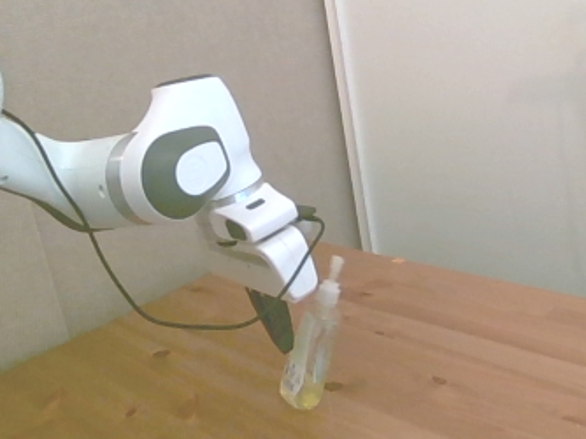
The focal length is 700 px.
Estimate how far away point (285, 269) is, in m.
0.731
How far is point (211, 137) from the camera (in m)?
0.698
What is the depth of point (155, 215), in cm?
66.4
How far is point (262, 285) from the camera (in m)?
0.785
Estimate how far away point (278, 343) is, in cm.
84.2
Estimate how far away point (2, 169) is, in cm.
63.2
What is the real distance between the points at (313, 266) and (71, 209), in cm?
25.1
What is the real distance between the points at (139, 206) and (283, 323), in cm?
25.5
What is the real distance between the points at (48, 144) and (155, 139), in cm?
11.5
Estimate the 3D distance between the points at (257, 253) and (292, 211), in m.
0.066
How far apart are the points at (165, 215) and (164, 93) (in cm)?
13.1
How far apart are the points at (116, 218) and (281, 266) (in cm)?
17.0
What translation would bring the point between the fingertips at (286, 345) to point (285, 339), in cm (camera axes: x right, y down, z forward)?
0.0, -1.0, -1.4
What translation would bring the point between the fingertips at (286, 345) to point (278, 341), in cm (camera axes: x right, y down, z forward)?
-0.8, -0.8, -1.4
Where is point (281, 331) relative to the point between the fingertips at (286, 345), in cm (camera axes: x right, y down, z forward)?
-0.3, -2.2, -2.1
